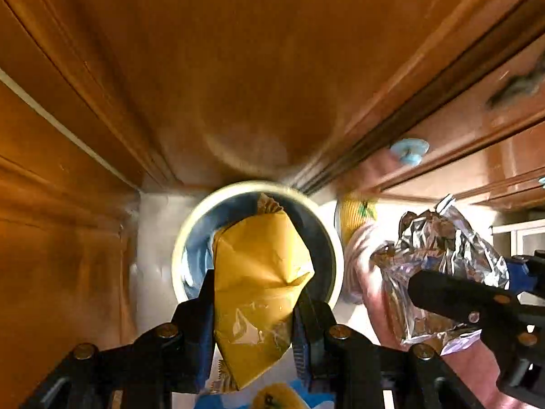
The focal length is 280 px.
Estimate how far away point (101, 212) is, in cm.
36.2
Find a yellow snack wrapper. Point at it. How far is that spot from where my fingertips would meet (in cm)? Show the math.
Where the fingertips would meet: at (247, 281), depth ≈ 13.1 cm
Yellow snack wrapper: at (263, 266), depth ≈ 10.3 cm
Forward = object depth − fingertip depth = 10.3 − 13.1 = -2.8 cm
Right of the fingertips ≈ 0.6 cm
Down from the fingertips ≈ -1.3 cm
Total distance = √(forward² + right² + down²) = √((-2.8)² + 0.6² + (-1.3)²) = 3.1 cm
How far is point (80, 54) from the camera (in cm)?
13.0
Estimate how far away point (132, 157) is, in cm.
33.3
